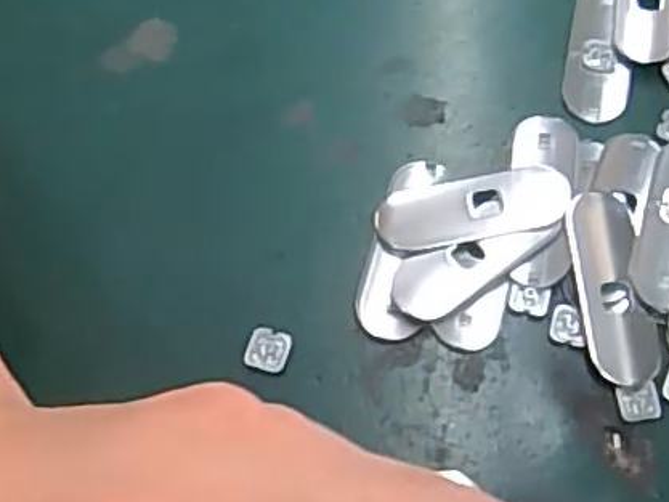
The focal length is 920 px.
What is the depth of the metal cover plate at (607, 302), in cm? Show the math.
Endpoints: (592, 191), (631, 388)
Actual size ≈ 5.1 cm
Apparent size = √((631 − 592)² + (388 − 191)²) = 201 px
Distance = focal length × actual size / apparent size = 920 × 5.1 / 201 = 23.3 cm
